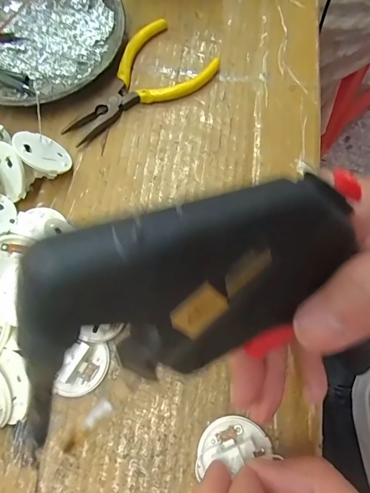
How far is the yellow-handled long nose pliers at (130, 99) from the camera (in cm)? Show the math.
Edges: (166, 25), (76, 147)
Physical size across the view ≈ 11.3 cm
Size in the image = sqrt((166 - 76)^2 + (147 - 25)^2) = 152 px
Focal length ≈ 370 px
Distance = focal length * physical size / size in the image = 370 * 11.3 / 152 = 27.5 cm
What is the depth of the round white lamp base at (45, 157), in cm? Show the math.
Edges: (13, 134), (68, 171)
Physical size across the view ≈ 4.5 cm
Size in the image = sqrt((68 - 13)^2 + (171 - 134)^2) = 66 px
Distance = focal length * physical size / size in the image = 370 * 4.5 / 66 = 25.2 cm
